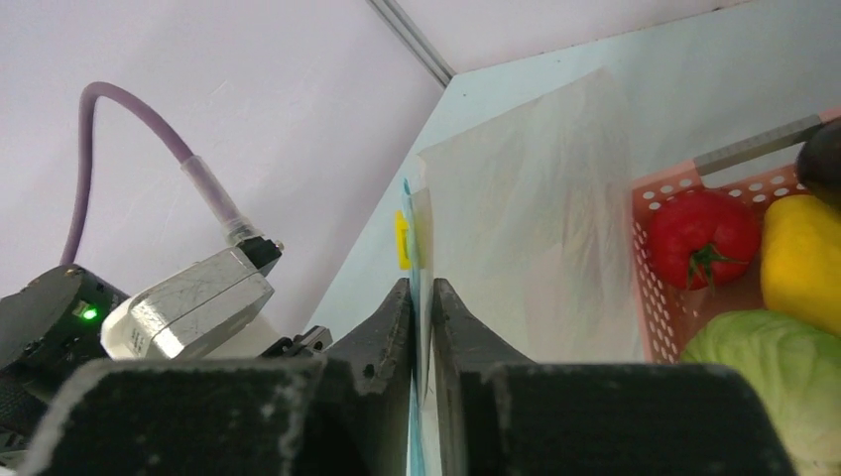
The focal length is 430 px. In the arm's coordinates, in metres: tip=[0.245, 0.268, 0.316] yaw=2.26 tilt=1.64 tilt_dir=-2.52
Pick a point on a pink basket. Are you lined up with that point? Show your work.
Pink basket: at (675, 311)
Where the gripper would land if lowered vertically: below the picture
Offset right in the picture ≈ 0.038 m
Offset up in the picture ≈ 0.124 m
Picture right, in the arm's axes = (cos(yaw), sin(yaw)) = (cos(2.26), sin(2.26)) = (-0.636, 0.772)
Picture up, in the arm's axes = (-sin(yaw), cos(yaw)) = (-0.772, -0.636)
Move = offset right * picture right + offset up * picture up = 0.038 * (-0.636, 0.772) + 0.124 * (-0.772, -0.636) = (-0.120, -0.050) m
Target = tip + move = (0.245, 0.268) + (-0.120, -0.050) = (0.125, 0.218) m
Distance to move = sqrt((-0.120)^2 + (-0.050)^2) = 0.130 m
Lined up (within 0.02 m)? 0.130 >= 0.02, so no
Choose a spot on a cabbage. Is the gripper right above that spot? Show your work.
Cabbage: at (783, 354)
Where the gripper would land if lowered vertically: below the picture
Offset right in the picture ≈ 0.087 m
Offset up in the picture ≈ 0.029 m
Picture right, in the arm's axes = (cos(yaw), sin(yaw)) = (cos(2.26), sin(2.26)) = (-0.636, 0.772)
Picture up, in the arm's axes = (-sin(yaw), cos(yaw)) = (-0.772, -0.636)
Move = offset right * picture right + offset up * picture up = 0.087 * (-0.636, 0.772) + 0.029 * (-0.772, -0.636) = (-0.078, 0.049) m
Target = tip + move = (0.245, 0.268) + (-0.078, 0.049) = (0.167, 0.317) m
Distance to move = sqrt((-0.078)^2 + 0.049^2) = 0.092 m
Lined up (within 0.02 m)? 0.092 >= 0.02, so no
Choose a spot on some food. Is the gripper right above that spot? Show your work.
Food: at (705, 232)
Where the gripper would land if lowered vertically: below the picture
Offset right in the picture ≈ 0.089 m
Offset up in the picture ≈ 0.140 m
Picture right, in the arm's axes = (cos(yaw), sin(yaw)) = (cos(2.26), sin(2.26)) = (-0.636, 0.772)
Picture up, in the arm's axes = (-sin(yaw), cos(yaw)) = (-0.772, -0.636)
Move = offset right * picture right + offset up * picture up = 0.089 * (-0.636, 0.772) + 0.140 * (-0.772, -0.636) = (-0.165, -0.020) m
Target = tip + move = (0.245, 0.268) + (-0.165, -0.020) = (0.080, 0.248) m
Distance to move = sqrt((-0.165)^2 + (-0.020)^2) = 0.166 m
Lined up (within 0.02 m)? 0.166 >= 0.02, so no
